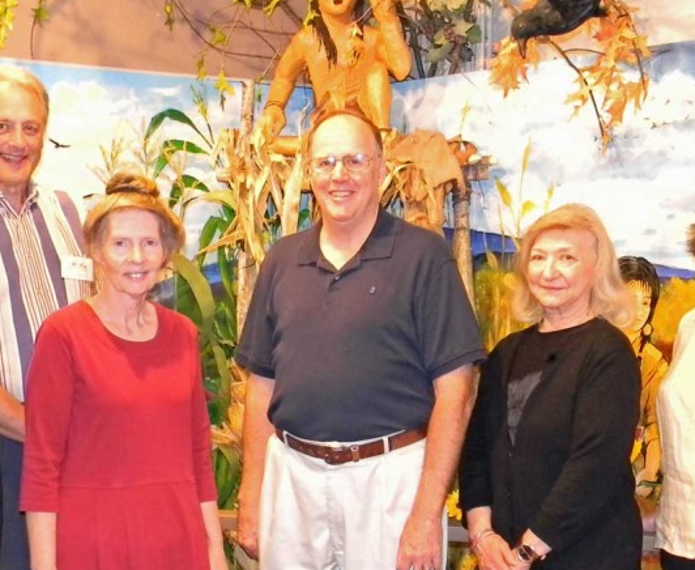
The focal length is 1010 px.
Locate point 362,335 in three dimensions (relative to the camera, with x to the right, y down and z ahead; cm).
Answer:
(3, 11, 222)

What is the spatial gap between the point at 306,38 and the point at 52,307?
5.06 feet

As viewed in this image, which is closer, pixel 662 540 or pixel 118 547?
pixel 118 547

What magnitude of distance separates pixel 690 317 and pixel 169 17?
222 centimetres

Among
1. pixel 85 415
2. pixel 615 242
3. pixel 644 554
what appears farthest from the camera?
pixel 615 242

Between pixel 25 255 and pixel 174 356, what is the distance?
2.00ft

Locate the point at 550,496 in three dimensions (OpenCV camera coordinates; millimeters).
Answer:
(418, 440, 2154)

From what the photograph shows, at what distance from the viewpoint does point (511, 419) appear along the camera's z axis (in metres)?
2.28

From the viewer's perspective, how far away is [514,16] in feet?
11.6

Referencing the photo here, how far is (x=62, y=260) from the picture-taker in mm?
2429

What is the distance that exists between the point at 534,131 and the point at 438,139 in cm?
30

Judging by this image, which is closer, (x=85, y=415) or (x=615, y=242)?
(x=85, y=415)

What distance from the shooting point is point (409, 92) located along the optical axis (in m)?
3.65

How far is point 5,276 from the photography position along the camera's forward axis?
2344 millimetres

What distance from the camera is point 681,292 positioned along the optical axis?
3.02m

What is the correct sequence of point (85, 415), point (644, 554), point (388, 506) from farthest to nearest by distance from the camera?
1. point (644, 554)
2. point (388, 506)
3. point (85, 415)

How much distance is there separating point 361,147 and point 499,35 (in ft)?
5.91

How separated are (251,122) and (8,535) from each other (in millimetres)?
1736

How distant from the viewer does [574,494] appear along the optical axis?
2132 mm

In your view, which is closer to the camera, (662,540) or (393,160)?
(662,540)

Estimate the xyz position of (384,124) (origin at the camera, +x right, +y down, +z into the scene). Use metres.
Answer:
(0.12, -0.52, 3.40)

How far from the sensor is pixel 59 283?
2.41m

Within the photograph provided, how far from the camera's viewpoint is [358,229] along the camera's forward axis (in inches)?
91.7
